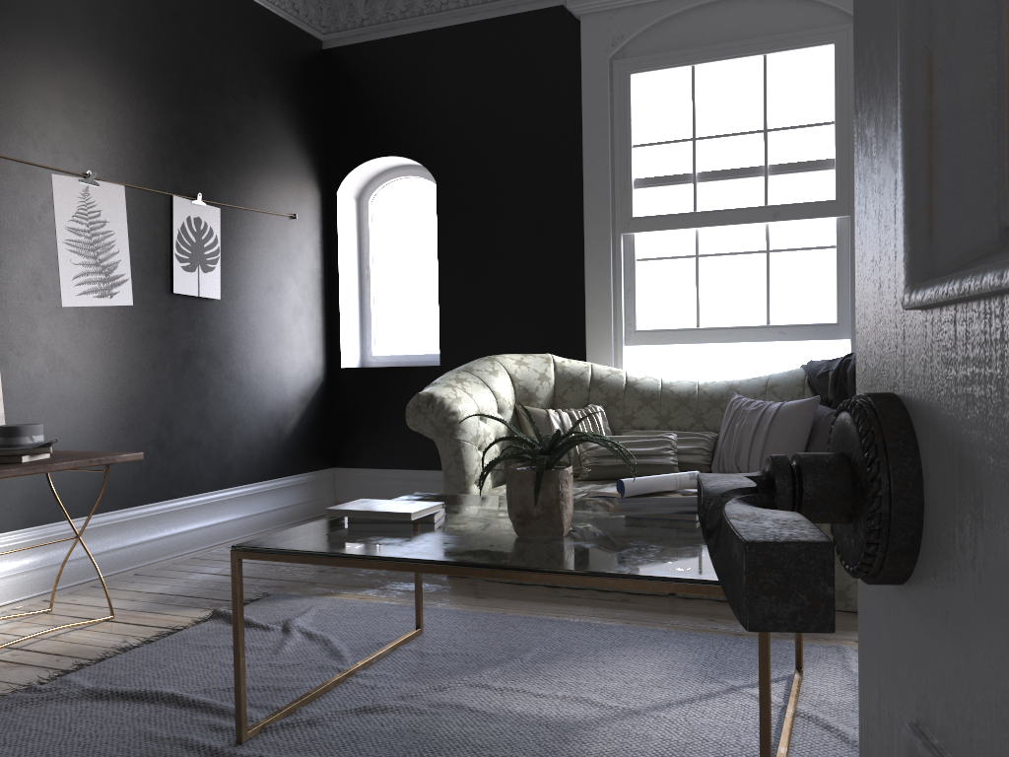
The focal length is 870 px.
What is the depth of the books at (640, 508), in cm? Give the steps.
Endpoints: (587, 506), (696, 512)
Actual span ≈ 34.9 cm
Apparent span = √((696 - 587)² + (512 - 506)²) = 109 px
Distance = focal length × actual span / apparent span = 870 × 34.9 / 109 = 278.6 cm
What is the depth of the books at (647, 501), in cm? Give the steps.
Endpoints: (608, 500), (696, 500)
Actual span ≈ 28.2 cm
Apparent span = 696 - 608 = 88 px
Distance = focal length × actual span / apparent span = 870 × 28.2 / 88 = 278.8 cm
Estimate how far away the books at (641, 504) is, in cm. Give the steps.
Endpoints: (599, 503), (696, 502)
Actual span ≈ 31.1 cm
Apparent span = √((696 - 599)² + (503 - 502)²) = 97 px
Distance = focal length × actual span / apparent span = 870 × 31.1 / 97 = 278.9 cm
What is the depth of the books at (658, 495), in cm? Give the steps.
Endpoints: (619, 498), (697, 495)
Actual span ≈ 25.0 cm
Apparent span = √((697 - 619)² + (498 - 495)²) = 78 px
Distance = focal length × actual span / apparent span = 870 × 25.0 / 78 = 278.8 cm
